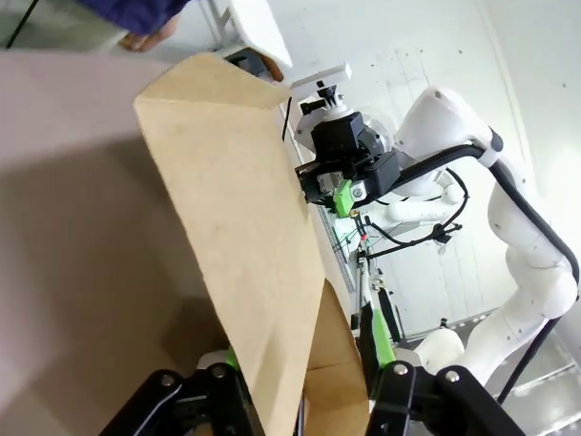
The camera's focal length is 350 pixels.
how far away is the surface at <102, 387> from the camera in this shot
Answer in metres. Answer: 0.162 metres
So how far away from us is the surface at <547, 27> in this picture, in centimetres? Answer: 168.7 centimetres
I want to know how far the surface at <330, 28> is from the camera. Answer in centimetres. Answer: 274.7 centimetres
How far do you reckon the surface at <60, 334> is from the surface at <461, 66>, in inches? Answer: 132.4 inches
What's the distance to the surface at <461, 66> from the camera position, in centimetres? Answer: 267.8 centimetres
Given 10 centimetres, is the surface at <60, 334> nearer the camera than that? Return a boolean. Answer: False
